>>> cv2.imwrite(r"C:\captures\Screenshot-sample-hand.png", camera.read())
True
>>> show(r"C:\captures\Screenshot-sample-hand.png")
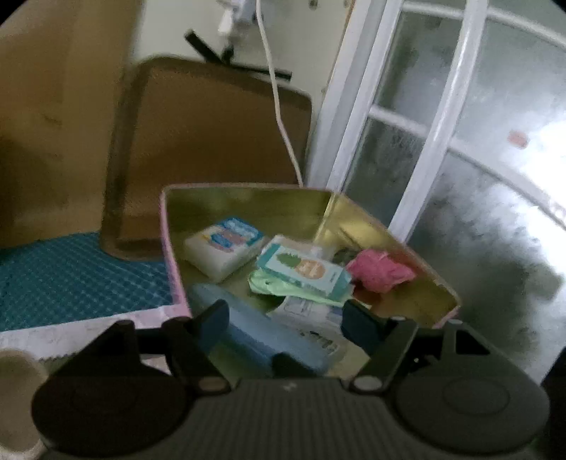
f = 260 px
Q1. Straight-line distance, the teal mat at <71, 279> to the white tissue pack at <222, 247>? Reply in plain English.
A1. Between the teal mat at <71, 279> and the white tissue pack at <222, 247>, the distance is 0.203 m.

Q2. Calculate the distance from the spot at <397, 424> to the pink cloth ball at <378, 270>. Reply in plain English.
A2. The real-world distance between the spot at <397, 424> and the pink cloth ball at <378, 270> is approximately 0.267 m.

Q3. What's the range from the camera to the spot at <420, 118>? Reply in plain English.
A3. The spot at <420, 118> has a depth from the camera of 0.361 m.

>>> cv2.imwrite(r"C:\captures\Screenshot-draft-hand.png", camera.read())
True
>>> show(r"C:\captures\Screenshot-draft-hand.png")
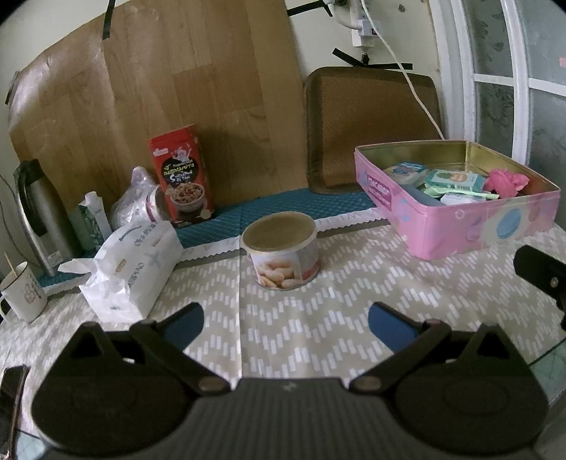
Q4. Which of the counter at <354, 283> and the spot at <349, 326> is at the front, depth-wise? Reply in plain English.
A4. Out of the counter at <354, 283> and the spot at <349, 326>, closest to the camera is the spot at <349, 326>.

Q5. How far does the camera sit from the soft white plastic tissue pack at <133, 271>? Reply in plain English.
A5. The soft white plastic tissue pack at <133, 271> has a depth from the camera of 0.260 m.

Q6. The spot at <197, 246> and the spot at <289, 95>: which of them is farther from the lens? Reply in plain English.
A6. When the spot at <197, 246> and the spot at <289, 95> are compared by camera distance, the farther is the spot at <289, 95>.

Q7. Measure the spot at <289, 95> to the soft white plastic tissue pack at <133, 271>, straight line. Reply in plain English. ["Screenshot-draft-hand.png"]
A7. Between the spot at <289, 95> and the soft white plastic tissue pack at <133, 271>, the distance is 0.430 m.

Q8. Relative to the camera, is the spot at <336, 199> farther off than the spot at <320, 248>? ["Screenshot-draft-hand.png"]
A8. Yes

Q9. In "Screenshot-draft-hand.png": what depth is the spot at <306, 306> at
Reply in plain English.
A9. The estimated depth of the spot at <306, 306> from the camera is 0.243 m.

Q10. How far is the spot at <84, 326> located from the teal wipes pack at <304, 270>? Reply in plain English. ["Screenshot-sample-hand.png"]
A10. The segment joining the spot at <84, 326> and the teal wipes pack at <304, 270> has a length of 0.241 m.

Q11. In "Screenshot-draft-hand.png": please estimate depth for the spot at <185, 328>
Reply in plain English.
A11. The range from the camera to the spot at <185, 328> is 0.110 m.

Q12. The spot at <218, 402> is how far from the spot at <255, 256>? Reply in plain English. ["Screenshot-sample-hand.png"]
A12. The distance from the spot at <255, 256> to the spot at <218, 402> is 0.264 m.

